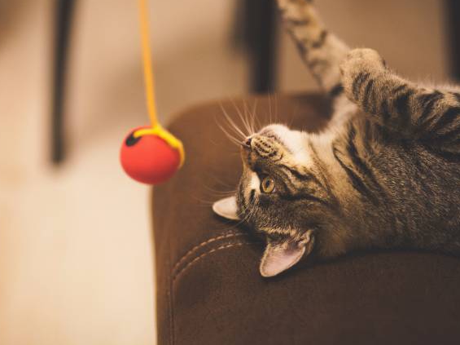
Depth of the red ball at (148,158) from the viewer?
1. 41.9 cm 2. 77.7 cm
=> 1
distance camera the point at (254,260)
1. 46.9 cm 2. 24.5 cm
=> 1
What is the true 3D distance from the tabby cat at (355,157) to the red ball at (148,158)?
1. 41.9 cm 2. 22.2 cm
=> 2
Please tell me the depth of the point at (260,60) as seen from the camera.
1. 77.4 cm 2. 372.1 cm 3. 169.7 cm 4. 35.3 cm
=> 1
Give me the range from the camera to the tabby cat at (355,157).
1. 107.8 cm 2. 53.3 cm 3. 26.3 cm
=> 2
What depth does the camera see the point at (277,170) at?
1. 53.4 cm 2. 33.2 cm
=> 1
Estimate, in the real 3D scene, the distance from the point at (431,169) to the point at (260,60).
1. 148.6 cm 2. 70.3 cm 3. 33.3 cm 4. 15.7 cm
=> 3
